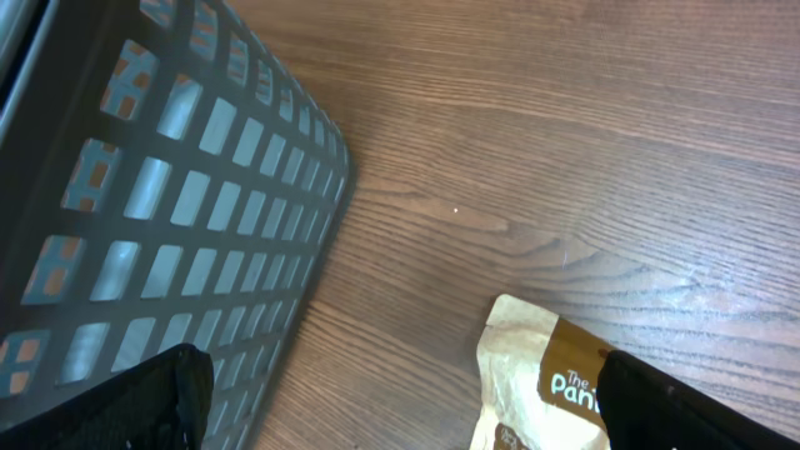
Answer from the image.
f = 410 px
For the tool tip to get to the grey basket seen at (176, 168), move it 9.6 centimetres left, 1.8 centimetres up and 9.6 centimetres forward.
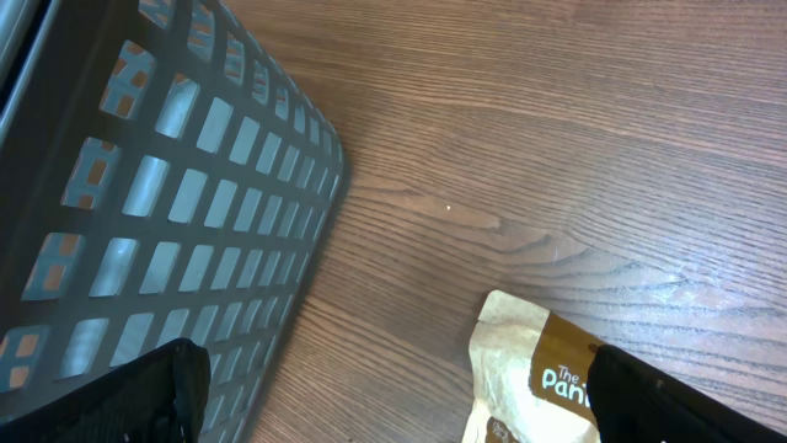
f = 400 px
For the tool tip to get to the grey basket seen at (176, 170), move it 9.6 centimetres left, 1.5 centimetres up and 9.7 centimetres forward.
